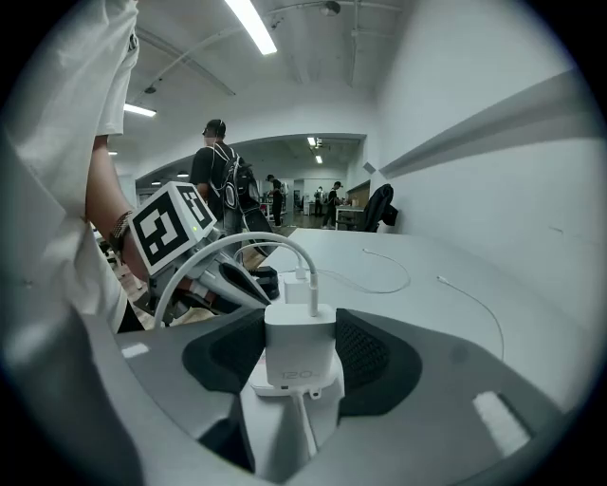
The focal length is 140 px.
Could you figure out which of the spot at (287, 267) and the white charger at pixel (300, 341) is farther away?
spot at (287, 267)
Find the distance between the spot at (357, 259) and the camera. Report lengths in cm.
48.5
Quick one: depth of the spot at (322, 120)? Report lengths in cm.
217.9
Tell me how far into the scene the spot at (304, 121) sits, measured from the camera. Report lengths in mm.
2246
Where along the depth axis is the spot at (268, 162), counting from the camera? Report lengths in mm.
4740
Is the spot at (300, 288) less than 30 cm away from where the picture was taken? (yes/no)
Yes
